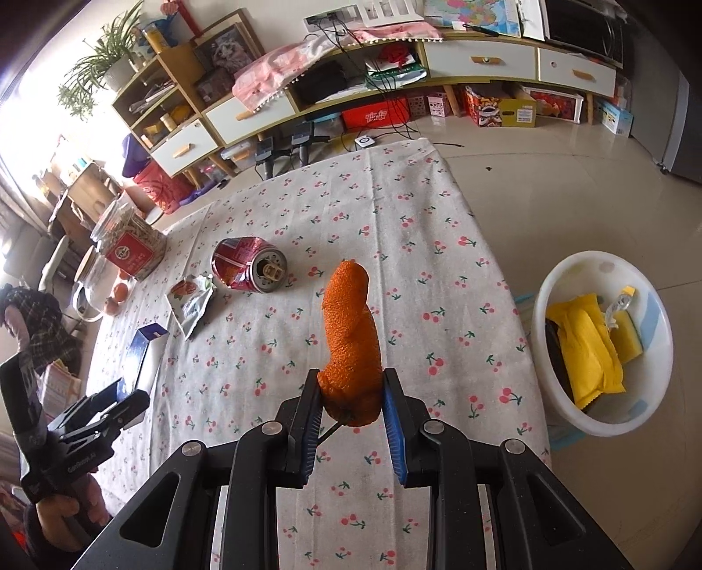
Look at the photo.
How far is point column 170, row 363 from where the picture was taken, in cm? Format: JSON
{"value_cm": 29.0}

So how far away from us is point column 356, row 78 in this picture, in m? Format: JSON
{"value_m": 0.825}

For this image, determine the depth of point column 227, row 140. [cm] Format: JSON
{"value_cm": 95.3}

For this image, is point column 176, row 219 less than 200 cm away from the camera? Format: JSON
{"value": true}

